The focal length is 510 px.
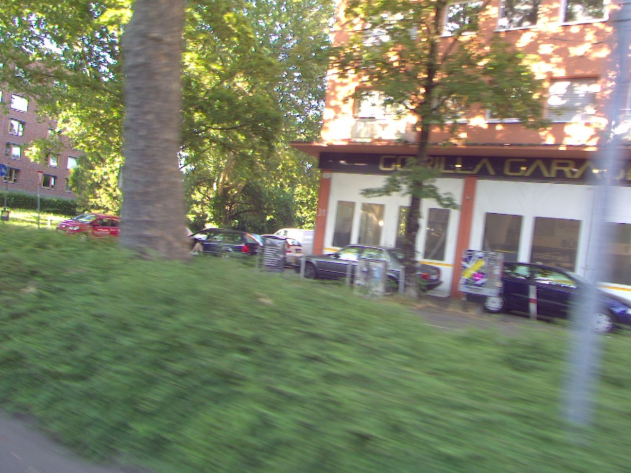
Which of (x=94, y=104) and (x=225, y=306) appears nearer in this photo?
(x=225, y=306)

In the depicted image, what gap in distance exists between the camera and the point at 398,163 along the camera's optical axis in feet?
57.4

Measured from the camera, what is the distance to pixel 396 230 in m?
17.6

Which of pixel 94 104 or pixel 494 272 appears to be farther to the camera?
pixel 94 104

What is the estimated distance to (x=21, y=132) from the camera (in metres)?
69.0

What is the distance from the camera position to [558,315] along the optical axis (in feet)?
41.0

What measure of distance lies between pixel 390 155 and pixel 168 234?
1235 centimetres

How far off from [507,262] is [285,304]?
35.9ft

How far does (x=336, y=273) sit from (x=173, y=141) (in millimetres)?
9931

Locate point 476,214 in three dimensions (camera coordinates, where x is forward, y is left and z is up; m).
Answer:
(16.13, -5.17, 0.67)

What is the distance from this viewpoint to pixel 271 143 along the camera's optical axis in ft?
60.9

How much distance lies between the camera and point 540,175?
591 inches

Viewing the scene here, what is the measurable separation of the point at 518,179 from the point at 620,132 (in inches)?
533

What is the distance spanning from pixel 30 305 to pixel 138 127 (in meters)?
2.47

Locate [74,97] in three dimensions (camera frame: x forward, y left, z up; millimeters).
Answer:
(27934, 12743, 7121)

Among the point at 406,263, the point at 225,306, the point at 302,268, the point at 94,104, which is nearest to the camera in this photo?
the point at 225,306

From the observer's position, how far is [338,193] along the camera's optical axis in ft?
62.0

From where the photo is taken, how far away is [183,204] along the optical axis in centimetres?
657

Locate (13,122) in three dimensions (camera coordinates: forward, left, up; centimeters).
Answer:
(6854, 3911, 1417)

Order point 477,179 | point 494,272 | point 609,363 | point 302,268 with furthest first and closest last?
point 477,179 → point 302,268 → point 494,272 → point 609,363

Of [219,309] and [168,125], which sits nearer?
[219,309]

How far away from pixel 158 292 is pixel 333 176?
15152mm

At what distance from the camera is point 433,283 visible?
49.0 ft
